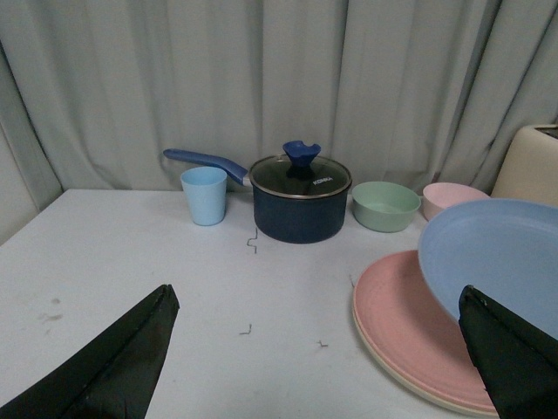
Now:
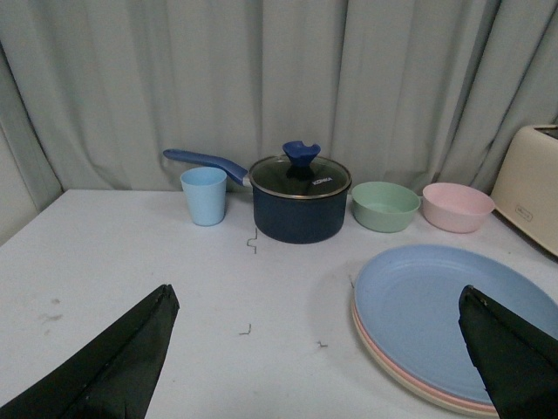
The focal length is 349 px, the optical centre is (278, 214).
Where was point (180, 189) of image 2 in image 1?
[181, 189]
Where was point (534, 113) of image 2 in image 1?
[535, 113]
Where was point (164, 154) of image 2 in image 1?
[164, 153]
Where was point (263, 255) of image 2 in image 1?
[264, 255]
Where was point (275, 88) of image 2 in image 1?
[275, 88]
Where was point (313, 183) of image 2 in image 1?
[313, 183]
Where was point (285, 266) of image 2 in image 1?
[285, 266]
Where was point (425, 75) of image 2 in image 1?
[426, 75]
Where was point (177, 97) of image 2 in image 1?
[177, 96]
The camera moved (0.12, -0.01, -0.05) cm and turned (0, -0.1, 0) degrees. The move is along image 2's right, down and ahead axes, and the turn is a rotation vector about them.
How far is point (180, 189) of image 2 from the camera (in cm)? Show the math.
Match in image 1: (181, 189)
Lens distortion: small
Corrected for the turn = (181, 189) rotated by (0, 0.1, 0) degrees = (182, 189)
Disparity in x = 182 - 180 = 2 px, too small to triangulate
Estimated depth ≈ 70.2 cm
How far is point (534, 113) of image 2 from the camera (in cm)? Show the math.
Match in image 1: (535, 113)
Lens distortion: small
Corrected for the turn = (535, 113) rotated by (0, 0.1, 0) degrees = (536, 113)
Disparity in x = 536 - 534 = 2 px, too small to triangulate
Estimated depth ≈ 58.7 cm
